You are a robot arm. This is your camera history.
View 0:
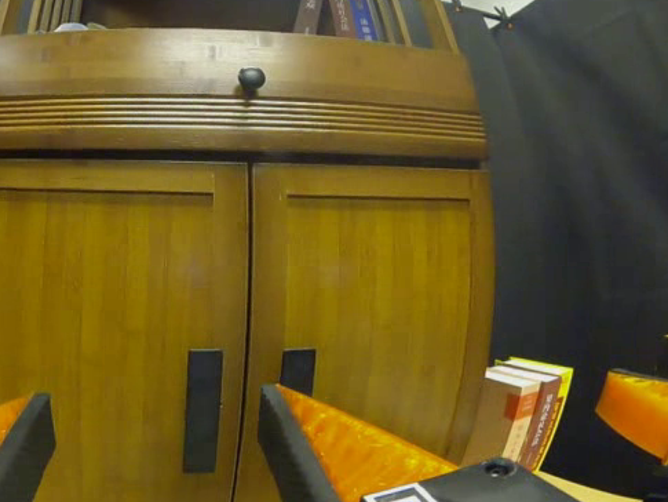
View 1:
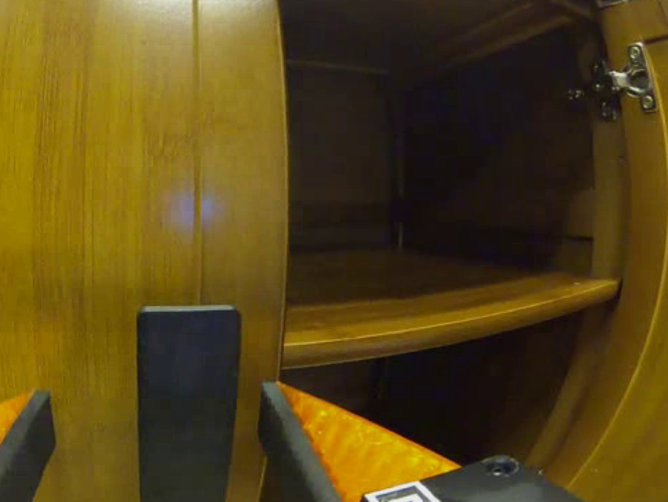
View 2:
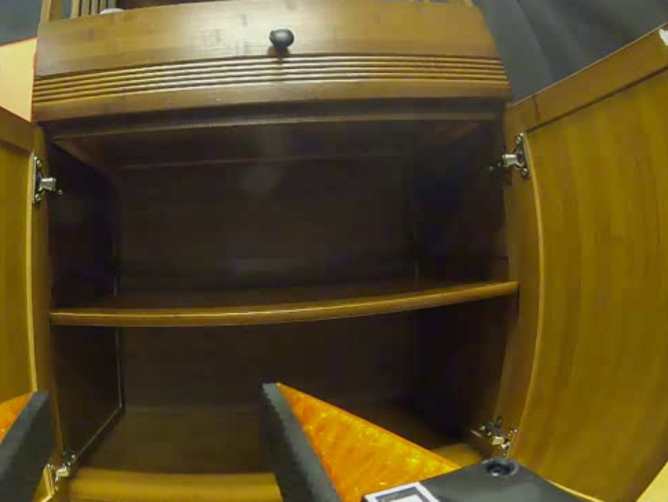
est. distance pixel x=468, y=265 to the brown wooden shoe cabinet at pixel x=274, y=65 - 0.421 meters
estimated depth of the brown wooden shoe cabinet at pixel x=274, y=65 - 0.427 meters
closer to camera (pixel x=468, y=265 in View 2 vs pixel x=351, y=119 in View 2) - pixel x=351, y=119 in View 2
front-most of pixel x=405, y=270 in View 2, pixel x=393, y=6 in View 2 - pixel x=393, y=6 in View 2
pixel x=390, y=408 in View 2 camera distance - 0.798 meters
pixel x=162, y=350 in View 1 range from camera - 0.120 meters
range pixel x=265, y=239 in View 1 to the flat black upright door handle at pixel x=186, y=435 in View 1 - 0.081 meters
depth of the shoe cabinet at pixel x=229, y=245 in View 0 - 0.393 meters
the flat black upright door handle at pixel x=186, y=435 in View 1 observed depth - 0.127 meters
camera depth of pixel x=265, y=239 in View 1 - 0.155 meters
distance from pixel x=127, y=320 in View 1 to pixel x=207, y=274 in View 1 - 0.033 meters
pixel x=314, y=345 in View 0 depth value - 0.421 meters
